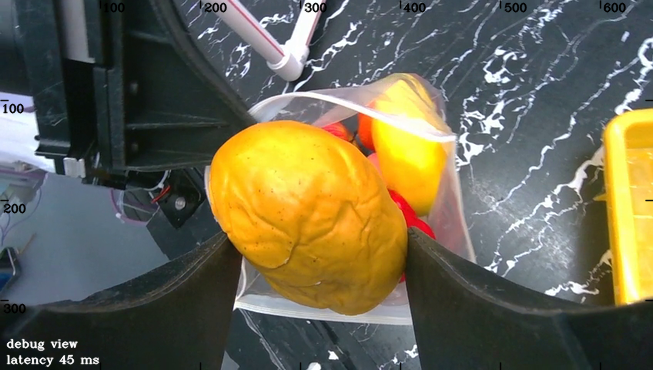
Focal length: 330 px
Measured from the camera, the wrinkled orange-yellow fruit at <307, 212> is 0.109 m away.
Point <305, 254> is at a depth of 0.115 m.
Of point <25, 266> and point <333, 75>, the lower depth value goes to point <333, 75>.
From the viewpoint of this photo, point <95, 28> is 0.117 m away.
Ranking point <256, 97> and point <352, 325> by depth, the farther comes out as point <256, 97>.
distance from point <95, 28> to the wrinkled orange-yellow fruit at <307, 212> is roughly 0.100 m
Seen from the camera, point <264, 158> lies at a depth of 0.110 m.
